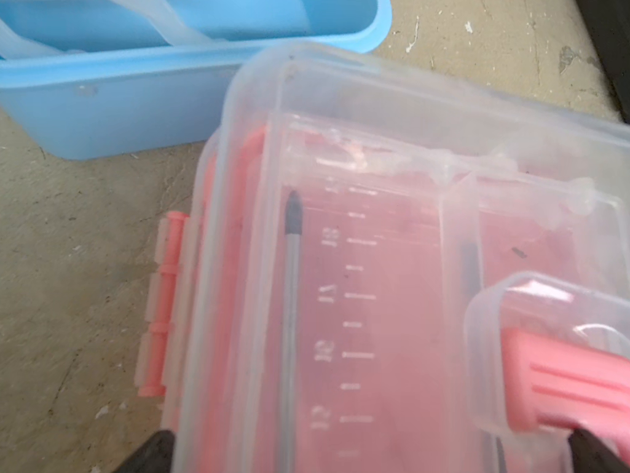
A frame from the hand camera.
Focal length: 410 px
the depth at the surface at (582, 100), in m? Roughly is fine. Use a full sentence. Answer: The depth at the surface at (582, 100) is 0.28 m.
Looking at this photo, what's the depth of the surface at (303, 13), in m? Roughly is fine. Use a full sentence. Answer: In this image, the depth of the surface at (303, 13) is roughly 0.24 m.
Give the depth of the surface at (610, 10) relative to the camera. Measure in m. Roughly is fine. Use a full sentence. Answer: Along the camera's viewing axis, the surface at (610, 10) is 0.28 m out.
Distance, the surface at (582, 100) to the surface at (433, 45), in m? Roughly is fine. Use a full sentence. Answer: The estimated distance from the surface at (433, 45) to the surface at (582, 100) is 0.13 m.
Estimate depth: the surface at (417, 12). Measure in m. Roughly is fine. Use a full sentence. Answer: Looking through the camera, the surface at (417, 12) is about 0.27 m away.
